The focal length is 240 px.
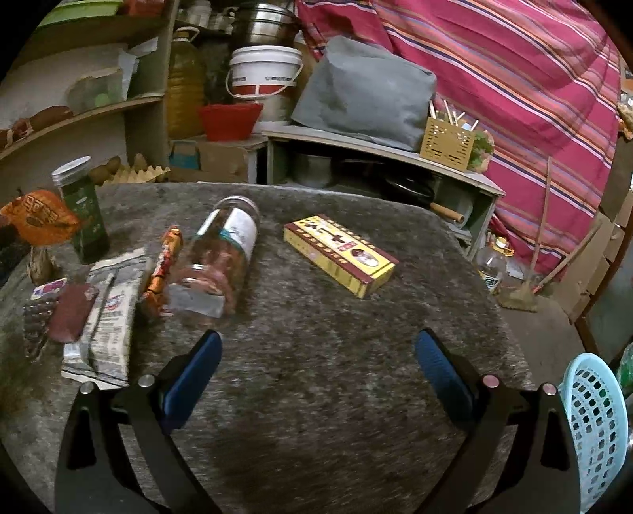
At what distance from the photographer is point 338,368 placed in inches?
6.46

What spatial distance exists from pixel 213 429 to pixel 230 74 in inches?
44.11

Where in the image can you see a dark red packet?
(71, 312)

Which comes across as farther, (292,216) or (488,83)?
(488,83)

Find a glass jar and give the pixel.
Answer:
(222,253)

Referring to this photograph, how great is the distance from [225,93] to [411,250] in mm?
985

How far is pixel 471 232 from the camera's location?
0.695 m

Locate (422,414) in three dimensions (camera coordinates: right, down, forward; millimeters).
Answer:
(74, 108, 134)

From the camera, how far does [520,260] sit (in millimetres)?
1005

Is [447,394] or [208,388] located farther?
[208,388]

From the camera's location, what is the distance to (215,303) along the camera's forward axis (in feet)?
0.554

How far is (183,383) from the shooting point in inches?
2.63

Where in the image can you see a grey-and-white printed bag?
[107, 316]

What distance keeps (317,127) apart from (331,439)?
3.010 ft

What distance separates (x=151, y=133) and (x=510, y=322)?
1694mm

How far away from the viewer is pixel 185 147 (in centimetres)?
65.7

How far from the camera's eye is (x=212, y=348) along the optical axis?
94 millimetres

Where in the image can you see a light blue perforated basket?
(597, 431)

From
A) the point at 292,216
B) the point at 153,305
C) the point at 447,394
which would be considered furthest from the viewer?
the point at 292,216

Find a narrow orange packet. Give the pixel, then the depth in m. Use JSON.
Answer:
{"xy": [164, 265], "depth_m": 0.189}

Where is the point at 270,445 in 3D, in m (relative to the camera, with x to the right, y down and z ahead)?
(-0.028, 0.112, 0.113)

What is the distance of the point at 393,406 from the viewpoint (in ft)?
0.461

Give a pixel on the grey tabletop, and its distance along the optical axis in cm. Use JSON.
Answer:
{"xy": [317, 356], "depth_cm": 17.1}
